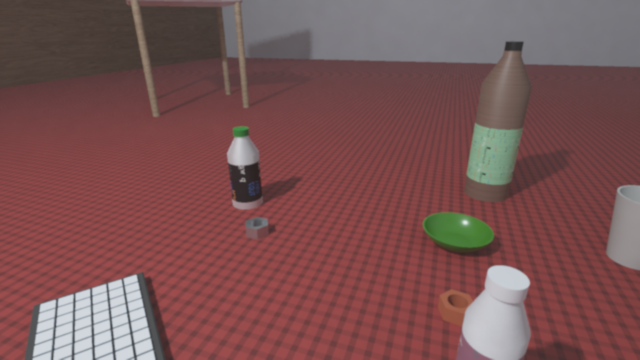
Operator: Any idea how far the nut @ 456,301 is from the bottle @ 497,318 in centimeters? Leave out the unit.
Robot: 19.5
Operator: What's the depth of the nut @ 456,301 in this frame in centimeters? Leave out the unit.
Robot: 46.7
Operator: Quick one: depth of the bowl @ 458,231 in centimeters? Leave out the unit.
Robot: 63.2
Operator: Taking depth into account, what's the distance between the bowl @ 458,231 and the spot at pixel 83,141 in centimeters? Leave out the unit.
Robot: 117.0
Operator: From where this photo was taken, how far away is the bottle @ 497,318 in centimeters? Leave out the unit.
Robot: 28.2
Operator: What's the depth of the spot at pixel 83,141 in this frame in centimeters? Leave out the unit.
Robot: 116.8
Operator: What depth would a depth sensor at the camera report for the spot at pixel 30,306 in centimeters? Leave out the unit.
Robot: 47.8
Operator: the spot at pixel 76,138 further than 50 cm from cam
Robot: yes
